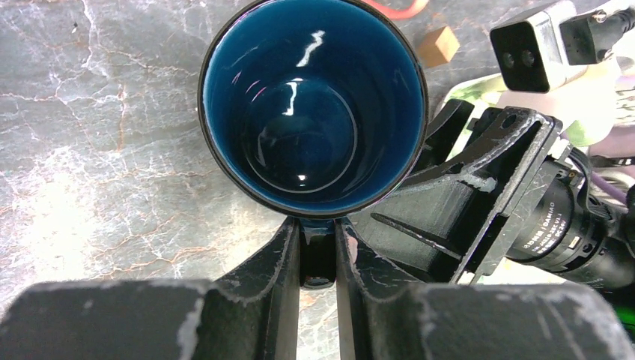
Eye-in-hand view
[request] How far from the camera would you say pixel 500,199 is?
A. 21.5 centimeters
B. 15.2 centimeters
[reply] B. 15.2 centimeters
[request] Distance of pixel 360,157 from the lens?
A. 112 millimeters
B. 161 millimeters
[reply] B. 161 millimeters
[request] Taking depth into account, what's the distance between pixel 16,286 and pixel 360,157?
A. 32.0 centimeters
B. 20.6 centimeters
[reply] B. 20.6 centimeters
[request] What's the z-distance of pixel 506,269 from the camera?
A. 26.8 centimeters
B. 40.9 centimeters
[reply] B. 40.9 centimeters
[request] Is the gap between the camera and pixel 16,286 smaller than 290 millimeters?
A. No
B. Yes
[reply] B. Yes
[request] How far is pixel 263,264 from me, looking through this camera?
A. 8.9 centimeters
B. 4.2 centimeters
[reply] A. 8.9 centimeters
